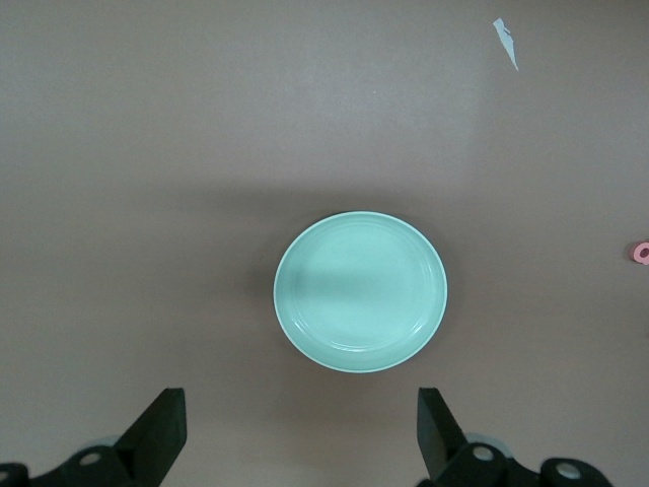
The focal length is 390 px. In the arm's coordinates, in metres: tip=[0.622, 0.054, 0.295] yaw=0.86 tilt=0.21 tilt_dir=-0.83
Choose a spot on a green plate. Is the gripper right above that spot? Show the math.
Green plate: pixel (361, 293)
Spot straight below the gripper: (323, 228)
Offset right in the picture ~ 0.043 m
Offset up in the picture ~ -0.083 m
Picture right, in the arm's axes = (cos(yaw), sin(yaw)) = (cos(0.86), sin(0.86)) = (0.652, 0.758)
Picture up, in the arm's axes = (-sin(yaw), cos(yaw)) = (-0.758, 0.652)
Move = offset right * picture right + offset up * picture up = 0.043 * (0.652, 0.758) + (-0.083) * (-0.758, 0.652) = (0.091, -0.022) m
Goal = tip + move = (0.622, 0.054) + (0.091, -0.022) = (0.713, 0.032) m
Distance to move = sqrt(0.091**2 + (-0.022)**2) = 0.094 m
Lined up (within 0.02 m)? 0.094 >= 0.02, so no
